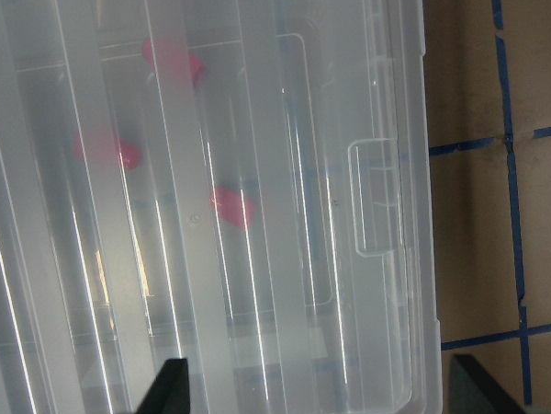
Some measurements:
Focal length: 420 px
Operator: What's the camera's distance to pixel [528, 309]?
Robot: 50.9 cm
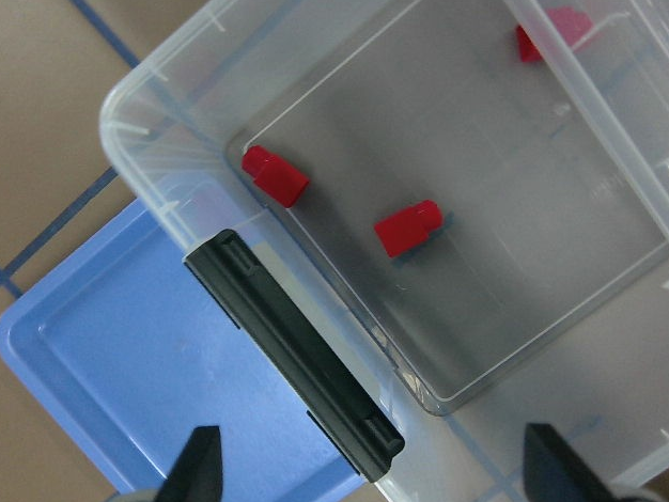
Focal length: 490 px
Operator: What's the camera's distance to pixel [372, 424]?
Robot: 30.8 cm
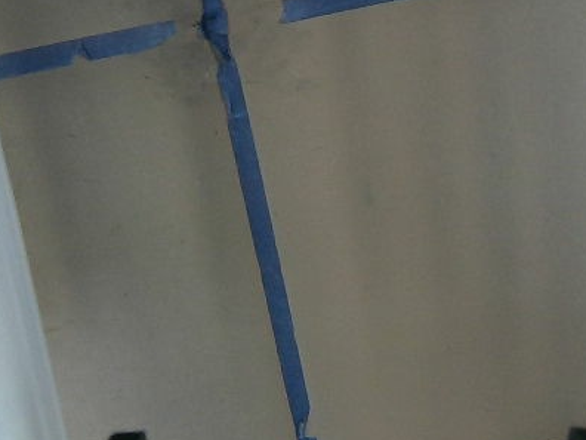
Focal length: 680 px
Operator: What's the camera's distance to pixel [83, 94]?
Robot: 29.8 cm
